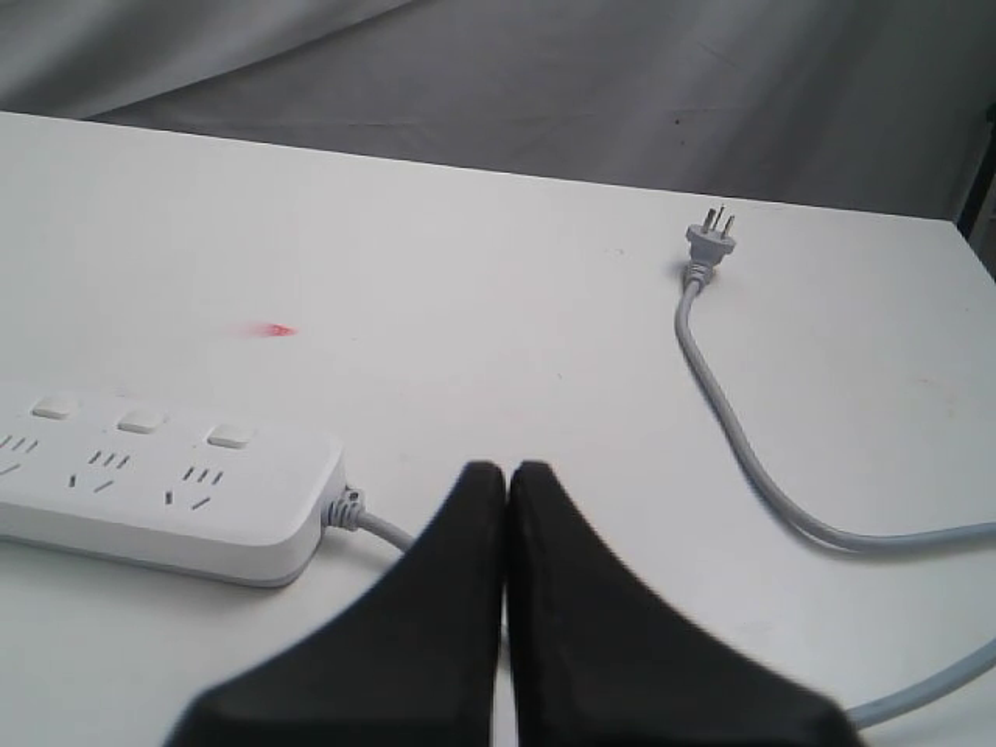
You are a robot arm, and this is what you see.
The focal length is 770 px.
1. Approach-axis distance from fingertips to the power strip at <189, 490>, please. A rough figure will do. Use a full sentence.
In the pointing direction, the distance still to close between the jaws and the power strip at <189, 490> is 0.17 m.
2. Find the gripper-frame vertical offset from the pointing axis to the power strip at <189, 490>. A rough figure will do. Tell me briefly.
Move the gripper 0.09 m down.
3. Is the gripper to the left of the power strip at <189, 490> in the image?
nope
